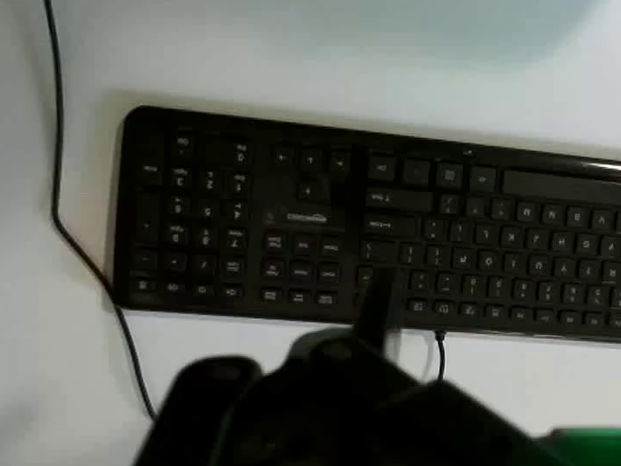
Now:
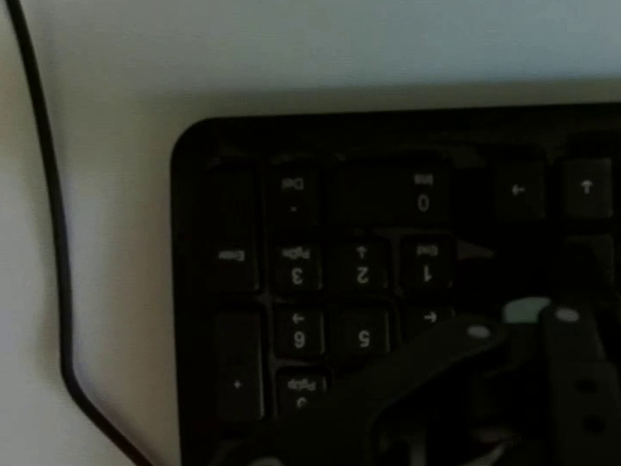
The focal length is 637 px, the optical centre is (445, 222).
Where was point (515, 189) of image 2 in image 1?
[280, 157]
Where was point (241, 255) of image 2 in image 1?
[154, 168]
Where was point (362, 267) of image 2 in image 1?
[210, 181]
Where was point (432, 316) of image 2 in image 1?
[239, 205]
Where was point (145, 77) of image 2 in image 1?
[114, 79]
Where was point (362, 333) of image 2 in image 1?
[207, 209]
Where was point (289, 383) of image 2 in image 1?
[171, 227]
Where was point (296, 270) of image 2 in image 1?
[180, 179]
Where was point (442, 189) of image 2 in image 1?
[249, 153]
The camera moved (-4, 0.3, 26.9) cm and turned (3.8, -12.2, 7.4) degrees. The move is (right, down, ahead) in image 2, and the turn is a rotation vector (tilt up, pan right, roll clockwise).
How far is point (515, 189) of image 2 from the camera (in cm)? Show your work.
Same point in image 1: (280, 157)
Lens distortion: small
Corrected for the turn = (280, 157) rotated by (-3.8, 12.2, -7.4) degrees = (415, 213)
Shift in x = 415 − 515 = -100 px
Pixels from centre = 415 − 445 = -30 px
Depth = (focal length × move right − pixels from centre × move ahead) / shift = (637 × (-4) − (-30) × 26.9) / (-100) = (-2548 − (-807)) / (-100) = -1741 / (-100) = 17.4 cm
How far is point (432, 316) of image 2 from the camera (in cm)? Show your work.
Same point in image 1: (239, 205)
Lens distortion: small
Corrected for the turn = (239, 205) rotated by (-3.8, 12.2, -7.4) degrees = (383, 264)
Shift in y = 264 − 316 = -52 px
Pixels from centre = 264 − 222 = 42 px
Depth = (focal length × move down − pixels from centre × move ahead) / shift = (637 × 0.3 − 42 × 26.9) / (-52) = (191.1 − 1129.8) / (-52) = -938.7 / (-52) = 18.1 cm
